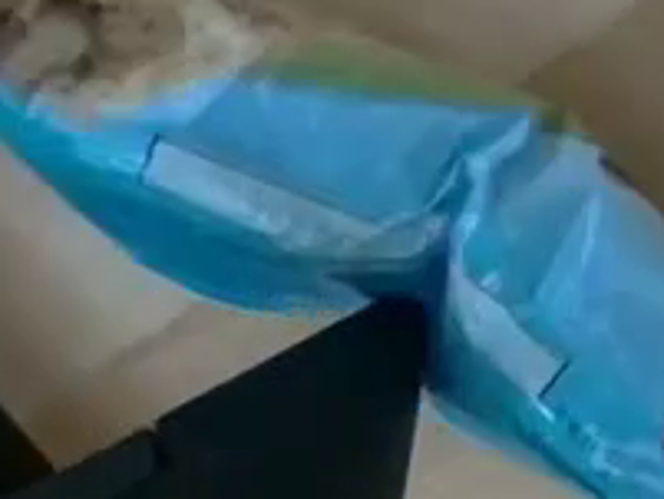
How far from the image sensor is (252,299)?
0.12m

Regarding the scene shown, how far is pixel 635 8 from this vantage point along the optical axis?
0.11 metres

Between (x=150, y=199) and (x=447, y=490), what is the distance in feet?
0.18

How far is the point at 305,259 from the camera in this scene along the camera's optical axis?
0.11 metres

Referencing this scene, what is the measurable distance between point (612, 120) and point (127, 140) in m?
0.05

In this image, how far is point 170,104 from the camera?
106 millimetres

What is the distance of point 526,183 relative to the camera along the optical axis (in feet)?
0.32

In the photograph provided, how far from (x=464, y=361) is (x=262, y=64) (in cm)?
3.4

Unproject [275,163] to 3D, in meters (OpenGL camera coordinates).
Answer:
(-0.005, 0.008, -0.104)

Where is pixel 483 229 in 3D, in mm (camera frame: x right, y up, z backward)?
(14, 2, -98)

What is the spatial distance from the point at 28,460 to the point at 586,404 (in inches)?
3.41

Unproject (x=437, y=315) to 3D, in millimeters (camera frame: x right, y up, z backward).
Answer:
(10, -6, -105)

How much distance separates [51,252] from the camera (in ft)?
0.48

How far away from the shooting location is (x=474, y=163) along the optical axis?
0.10 m

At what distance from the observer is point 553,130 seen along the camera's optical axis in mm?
98

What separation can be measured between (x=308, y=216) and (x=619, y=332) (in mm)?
31

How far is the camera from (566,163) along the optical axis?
0.10m
